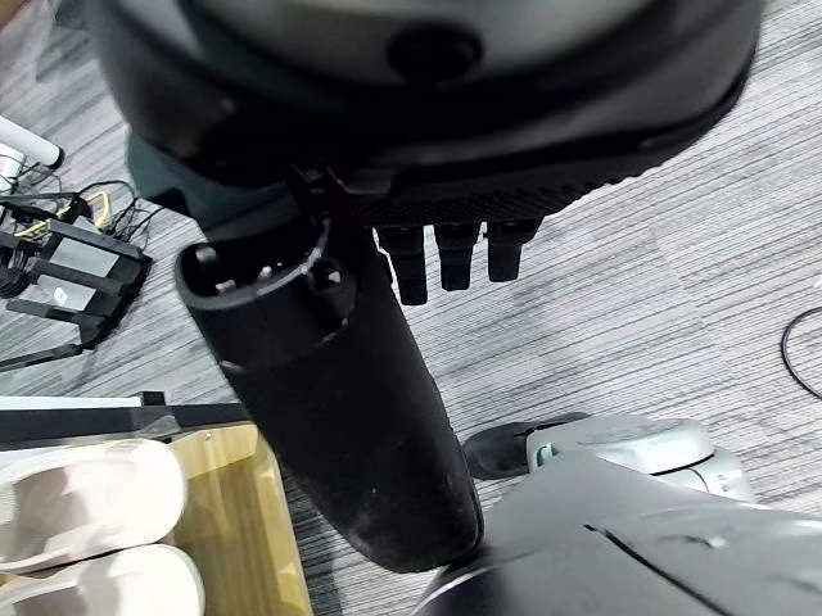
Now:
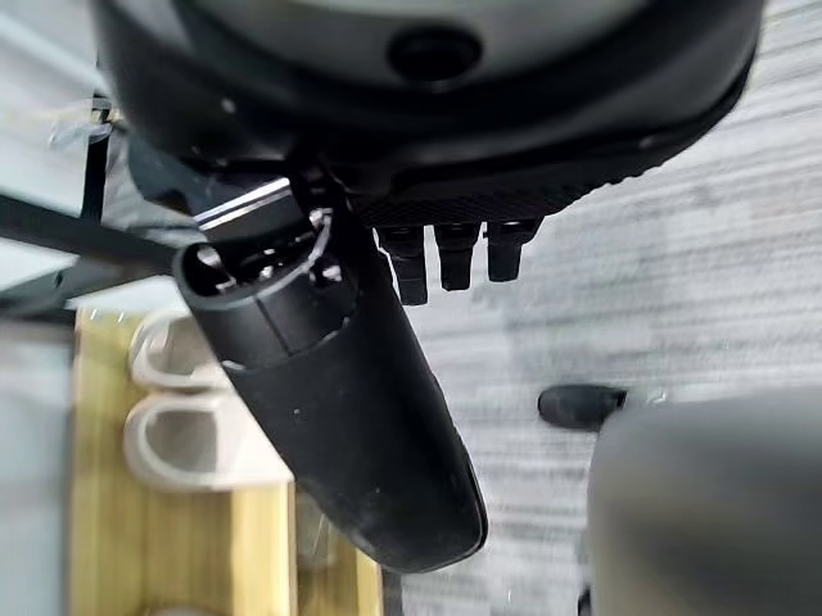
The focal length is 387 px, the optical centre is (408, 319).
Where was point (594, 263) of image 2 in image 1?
[471, 312]
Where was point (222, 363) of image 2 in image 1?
on the gripper
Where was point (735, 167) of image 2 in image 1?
hidden
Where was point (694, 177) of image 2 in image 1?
hidden
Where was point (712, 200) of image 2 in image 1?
[553, 236]
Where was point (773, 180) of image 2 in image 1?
[597, 208]
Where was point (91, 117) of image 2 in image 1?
out of view
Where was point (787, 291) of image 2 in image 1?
[637, 302]
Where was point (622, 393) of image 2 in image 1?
[528, 431]
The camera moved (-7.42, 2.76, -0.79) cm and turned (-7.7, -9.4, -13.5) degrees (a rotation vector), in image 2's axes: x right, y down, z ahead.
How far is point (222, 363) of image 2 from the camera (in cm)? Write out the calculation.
Same point in image 1: it moves with the camera, so can't triangulate
Depth by eye ≈ 6.9 cm
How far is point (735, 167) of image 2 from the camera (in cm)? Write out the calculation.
Same point in image 1: hidden, so can't triangulate
Depth by eye ≈ 53.9 cm
